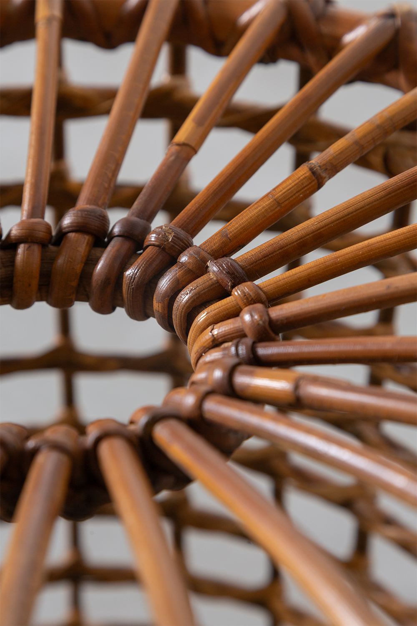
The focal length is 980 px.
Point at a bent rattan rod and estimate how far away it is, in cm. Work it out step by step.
Position in the image: (248, 164)
Opposite edges: (126, 309), (385, 16)
Apparent size = sqrt((385 - 126)^2 + (309 - 16)^2) = 391 px
Physical size ≈ 11.6 cm
Distance = focal length * physical size / apparent size = 980 * 11.6 / 391 = 29.1 cm
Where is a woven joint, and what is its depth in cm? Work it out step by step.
Position in the image: (83, 223)
Opposite edges: (56, 228), (108, 218)
Apparent size = sqrt((108 - 56)^2 + (228 - 218)^2) = 53 px
Physical size ≈ 1.5 cm
Distance = focal length * physical size / apparent size = 980 * 1.5 / 53 = 27.7 cm
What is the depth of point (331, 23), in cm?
33.7
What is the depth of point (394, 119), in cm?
28.8
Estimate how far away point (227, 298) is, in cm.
25.9
